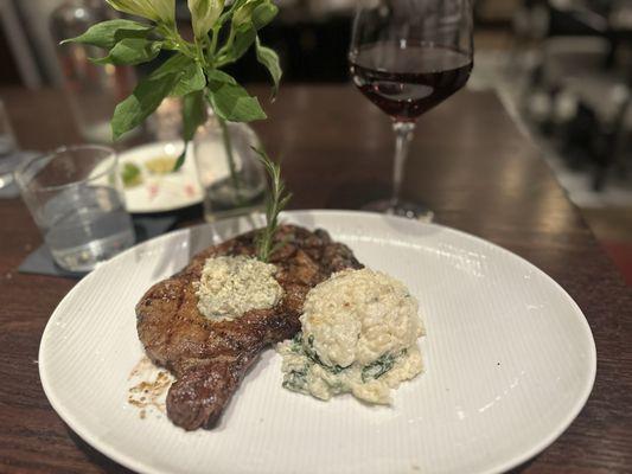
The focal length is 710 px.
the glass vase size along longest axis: 10.3 centimeters
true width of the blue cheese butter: 6.1 centimeters
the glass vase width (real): 6.0 centimeters
